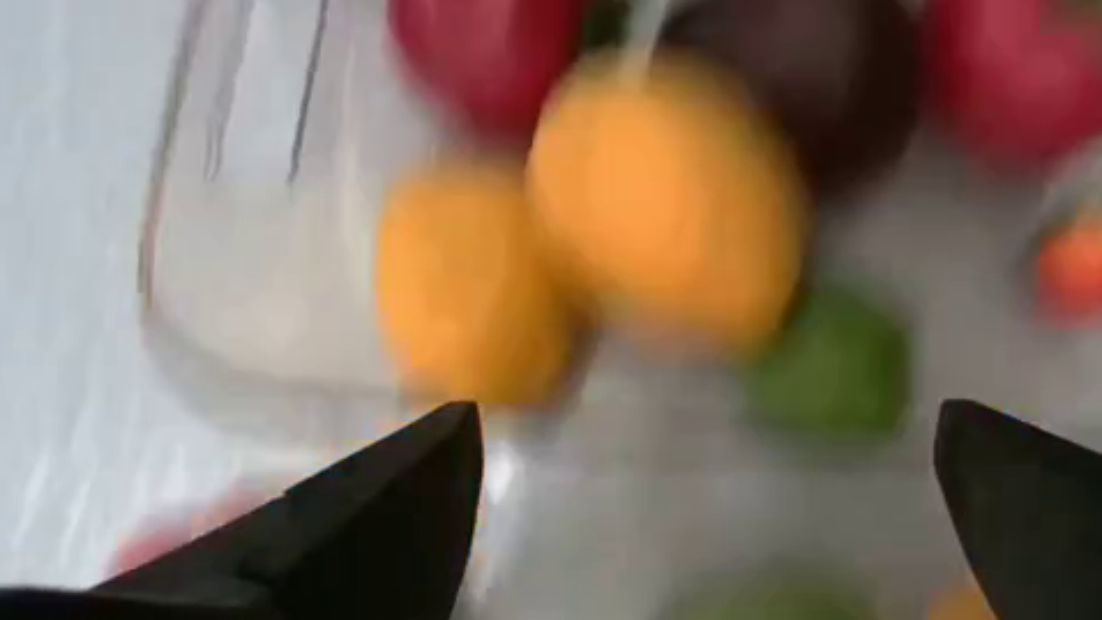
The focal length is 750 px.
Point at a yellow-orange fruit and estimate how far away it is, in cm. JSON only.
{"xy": [669, 199], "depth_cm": 16.9}
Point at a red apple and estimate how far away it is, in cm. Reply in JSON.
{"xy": [499, 3], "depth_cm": 18.9}
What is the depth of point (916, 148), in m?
0.25
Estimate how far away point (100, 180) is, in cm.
25.0
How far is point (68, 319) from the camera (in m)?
0.23
